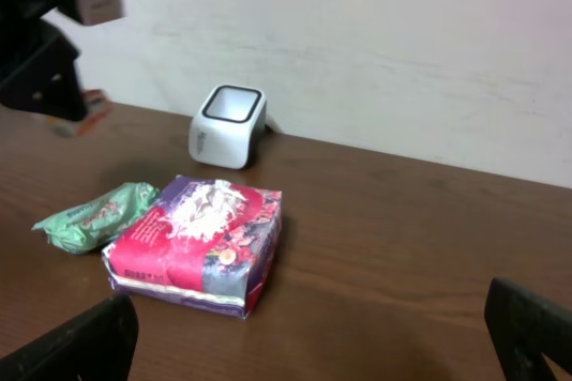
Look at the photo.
Query: The mint-green packet seen at (85, 226) on the left side of the tool? (Y/N)
Result: Y
Query: if the hand moves 100 millimetres straight ahead, does it still fall short of the mint-green packet seen at (85, 226)
(Y/N)
Result: Y
